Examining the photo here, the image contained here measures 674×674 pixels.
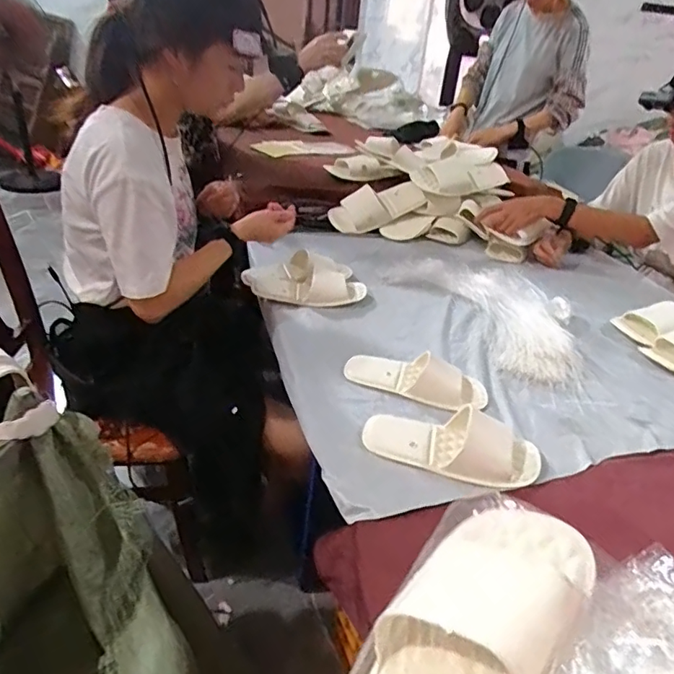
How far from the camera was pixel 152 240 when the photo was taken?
878 millimetres

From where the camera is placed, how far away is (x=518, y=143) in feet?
6.608

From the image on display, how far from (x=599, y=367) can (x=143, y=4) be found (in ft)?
3.388

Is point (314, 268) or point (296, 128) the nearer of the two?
point (314, 268)

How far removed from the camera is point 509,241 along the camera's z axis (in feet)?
4.573

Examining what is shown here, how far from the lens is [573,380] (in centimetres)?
94.7

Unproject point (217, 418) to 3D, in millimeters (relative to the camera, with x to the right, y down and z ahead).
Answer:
(-277, 188, 1235)

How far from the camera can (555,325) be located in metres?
1.059

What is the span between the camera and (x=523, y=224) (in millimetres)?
1383

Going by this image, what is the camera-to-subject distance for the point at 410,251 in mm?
1404

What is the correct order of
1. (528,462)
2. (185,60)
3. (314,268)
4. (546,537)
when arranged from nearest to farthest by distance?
1. (546,537)
2. (528,462)
3. (185,60)
4. (314,268)

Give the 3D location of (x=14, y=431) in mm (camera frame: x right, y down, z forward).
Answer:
(-433, 127, 714)

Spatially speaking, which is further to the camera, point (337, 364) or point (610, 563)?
point (337, 364)

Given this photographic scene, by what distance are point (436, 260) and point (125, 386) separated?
760 mm

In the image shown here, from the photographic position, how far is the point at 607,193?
166.1 centimetres

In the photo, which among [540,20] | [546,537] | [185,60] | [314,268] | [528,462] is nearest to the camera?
[546,537]

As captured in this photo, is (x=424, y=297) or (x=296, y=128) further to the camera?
(x=296, y=128)

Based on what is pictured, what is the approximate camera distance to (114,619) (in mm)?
729

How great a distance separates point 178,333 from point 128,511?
450mm

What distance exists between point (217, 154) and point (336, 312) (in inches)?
45.46

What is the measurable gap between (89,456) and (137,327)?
1.406 ft

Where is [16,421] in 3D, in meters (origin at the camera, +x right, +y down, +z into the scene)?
(-0.428, 0.113, 0.713)

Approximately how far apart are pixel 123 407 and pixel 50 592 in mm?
412
